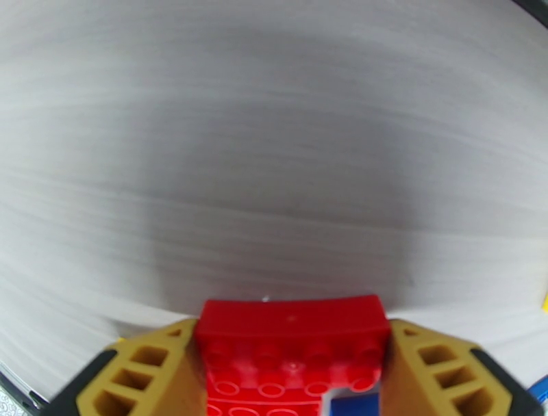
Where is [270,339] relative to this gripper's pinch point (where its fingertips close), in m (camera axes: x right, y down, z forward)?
(-0.008, -0.006, -0.012)

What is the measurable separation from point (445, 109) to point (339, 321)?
0.246ft

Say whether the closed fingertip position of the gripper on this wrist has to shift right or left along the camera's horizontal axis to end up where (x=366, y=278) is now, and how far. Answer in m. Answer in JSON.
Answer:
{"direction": "right", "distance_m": 0.024}

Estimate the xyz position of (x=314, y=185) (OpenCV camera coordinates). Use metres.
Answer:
(0.008, -0.004, 0.084)

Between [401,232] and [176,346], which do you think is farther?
[401,232]

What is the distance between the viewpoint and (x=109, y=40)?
0.226 feet

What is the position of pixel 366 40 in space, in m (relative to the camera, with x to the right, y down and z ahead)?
(0.022, -0.046, 0.070)

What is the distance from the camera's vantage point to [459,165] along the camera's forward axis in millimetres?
81

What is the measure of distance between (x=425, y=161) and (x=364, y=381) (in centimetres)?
7.5

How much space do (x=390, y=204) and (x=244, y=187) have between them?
0.045 meters

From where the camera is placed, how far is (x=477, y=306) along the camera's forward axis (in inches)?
3.88

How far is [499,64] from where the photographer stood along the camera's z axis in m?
0.069

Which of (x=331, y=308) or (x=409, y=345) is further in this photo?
(x=331, y=308)

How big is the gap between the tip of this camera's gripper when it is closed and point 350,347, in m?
0.021

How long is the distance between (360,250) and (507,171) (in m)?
0.065

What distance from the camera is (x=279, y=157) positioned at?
81 mm

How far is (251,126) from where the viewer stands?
7.9 centimetres

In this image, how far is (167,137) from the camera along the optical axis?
0.079 m

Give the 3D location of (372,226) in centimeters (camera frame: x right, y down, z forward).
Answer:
(2.6, 0.8, 8.7)

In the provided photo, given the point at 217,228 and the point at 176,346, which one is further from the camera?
the point at 217,228

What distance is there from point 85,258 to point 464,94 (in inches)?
6.09

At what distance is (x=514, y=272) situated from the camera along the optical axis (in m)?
0.094

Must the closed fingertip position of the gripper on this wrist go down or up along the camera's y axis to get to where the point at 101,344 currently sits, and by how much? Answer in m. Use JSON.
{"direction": "down", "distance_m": 0.030}

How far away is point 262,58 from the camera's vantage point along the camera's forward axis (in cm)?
7.3

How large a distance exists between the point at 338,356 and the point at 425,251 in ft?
0.152
